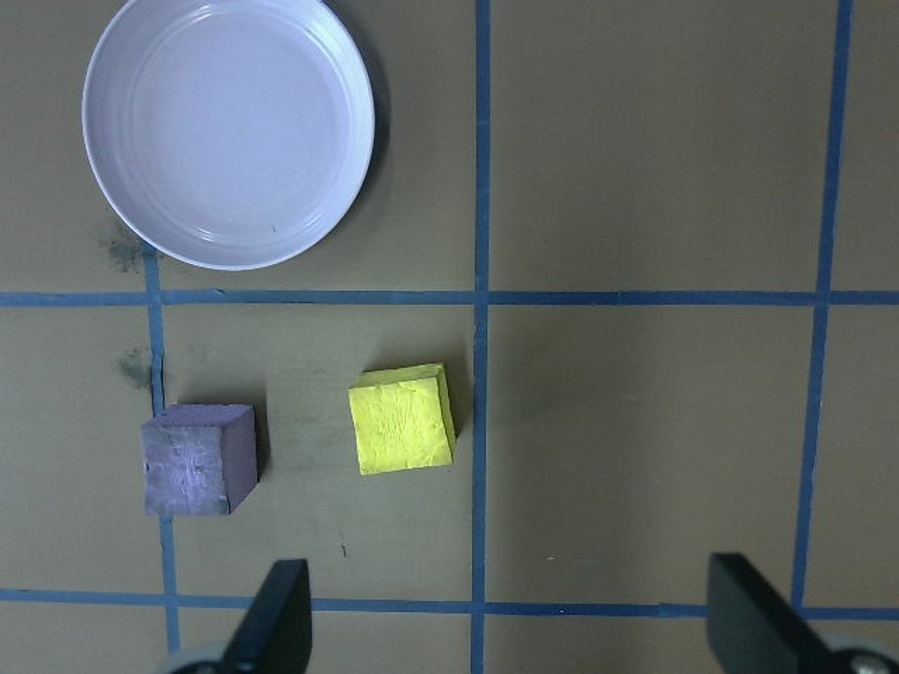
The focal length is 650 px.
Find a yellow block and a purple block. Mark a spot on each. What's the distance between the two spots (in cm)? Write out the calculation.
Yellow block: at (398, 406), depth ≈ 42.0 cm
Purple block: at (198, 445), depth ≈ 43.0 cm
Difference across the image ≈ 13.6 cm
Depth difference = 43.0 - 42.0 = 1.0 cm
Distance = √(difference across the image² + depth difference²) = √(13.6² + 1.0²) = 13.6 cm
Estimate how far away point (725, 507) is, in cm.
47.9
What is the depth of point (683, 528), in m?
0.482
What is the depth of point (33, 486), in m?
0.500
